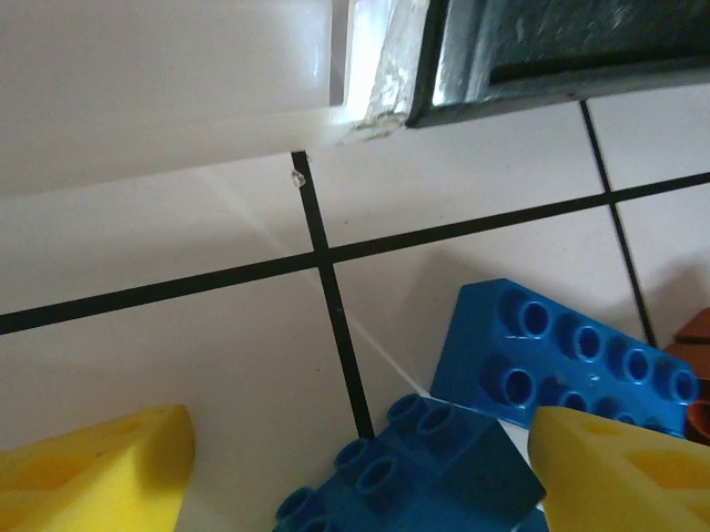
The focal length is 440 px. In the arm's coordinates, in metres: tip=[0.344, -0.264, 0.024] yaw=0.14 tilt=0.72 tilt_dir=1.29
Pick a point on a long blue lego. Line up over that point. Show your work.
Long blue lego: pixel (521, 351)
Going straight down, the gripper lands at: (340, 418)
Offset right in the image ≈ 0.038 m
Offset up in the image ≈ 0.017 m
Image right, in the arm's axes = (cos(yaw), sin(yaw)) = (cos(0.14), sin(0.14)) = (0.990, 0.140)
Image up, in the arm's axes = (-sin(yaw), cos(yaw)) = (-0.140, 0.990)
Move = offset right × image right + offset up × image up = 0.038 × (0.990, 0.140) + 0.017 × (-0.140, 0.990) = (0.035, 0.022) m
Target = tip + move = (0.344, -0.264) + (0.035, 0.022) = (0.379, -0.242) m
Distance to move = √(0.035² + 0.022²) = 0.041 m
Lined up already (within 0.02 m)? 0.041 ≥ 0.02, so no
